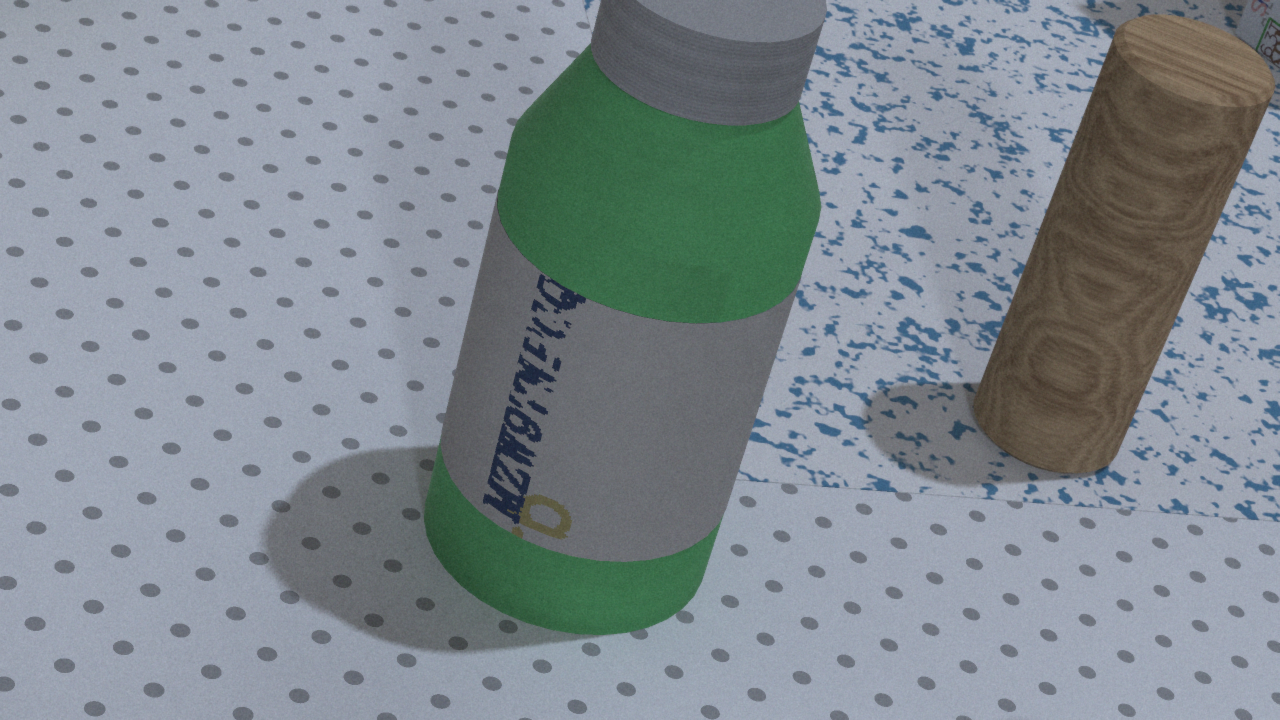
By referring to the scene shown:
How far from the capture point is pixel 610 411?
1.199ft

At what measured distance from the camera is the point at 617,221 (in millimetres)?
350

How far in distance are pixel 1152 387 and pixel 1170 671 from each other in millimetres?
79

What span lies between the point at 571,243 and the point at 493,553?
57 millimetres

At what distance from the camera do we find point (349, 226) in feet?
1.517

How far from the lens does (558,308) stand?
0.359 metres

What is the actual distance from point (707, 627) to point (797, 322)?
3.47 inches

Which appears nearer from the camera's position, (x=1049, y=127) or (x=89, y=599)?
(x=89, y=599)

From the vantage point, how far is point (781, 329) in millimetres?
374

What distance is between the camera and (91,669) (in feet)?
1.187

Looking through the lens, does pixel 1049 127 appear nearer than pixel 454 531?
No

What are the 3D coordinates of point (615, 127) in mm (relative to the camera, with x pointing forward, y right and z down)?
(349, -3, -31)

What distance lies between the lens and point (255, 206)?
46.1 centimetres

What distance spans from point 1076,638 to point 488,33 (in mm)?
187

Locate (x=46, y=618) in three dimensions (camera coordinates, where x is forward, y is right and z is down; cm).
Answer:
(36.8, -8.4, 3.7)

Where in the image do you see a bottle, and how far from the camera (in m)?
[628,314], 0.356 m

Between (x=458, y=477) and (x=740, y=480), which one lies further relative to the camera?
(x=740, y=480)

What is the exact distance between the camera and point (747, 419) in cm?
38.0
